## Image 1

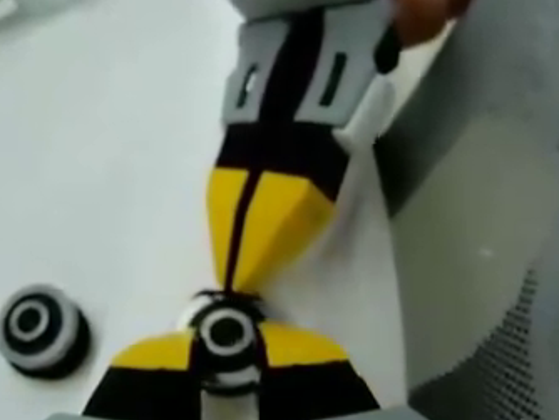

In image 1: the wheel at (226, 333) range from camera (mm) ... 132
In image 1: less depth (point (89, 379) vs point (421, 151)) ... point (89, 379)
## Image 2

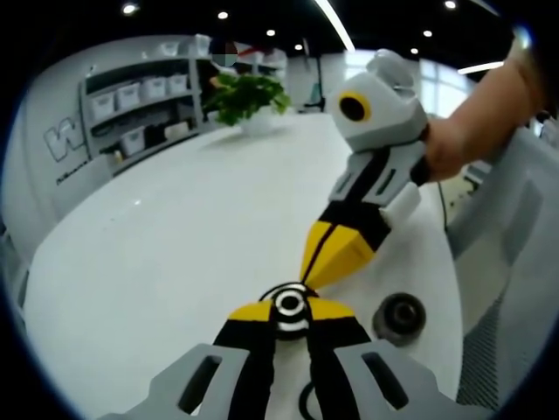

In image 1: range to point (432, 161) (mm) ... 213
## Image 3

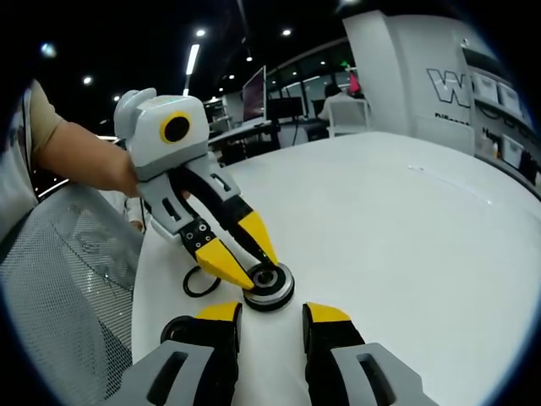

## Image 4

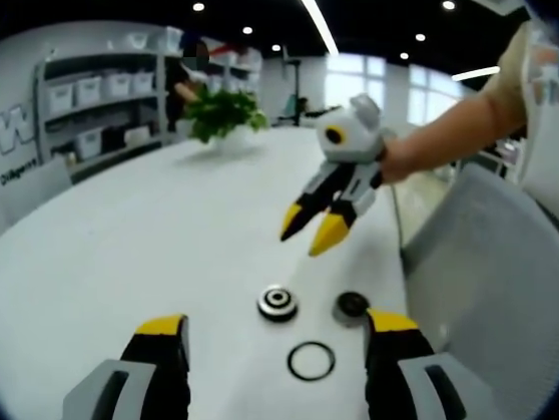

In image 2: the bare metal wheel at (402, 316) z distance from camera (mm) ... 98
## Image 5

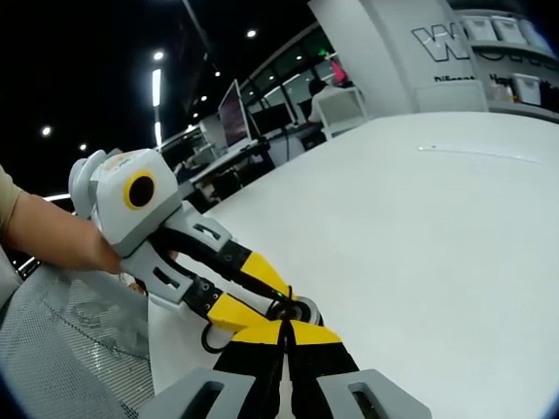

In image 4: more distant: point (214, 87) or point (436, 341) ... point (214, 87)
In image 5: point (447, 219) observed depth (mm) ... 163
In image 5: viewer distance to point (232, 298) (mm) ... 127
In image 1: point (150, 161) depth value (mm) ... 221
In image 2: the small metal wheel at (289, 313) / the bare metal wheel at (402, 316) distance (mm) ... 82
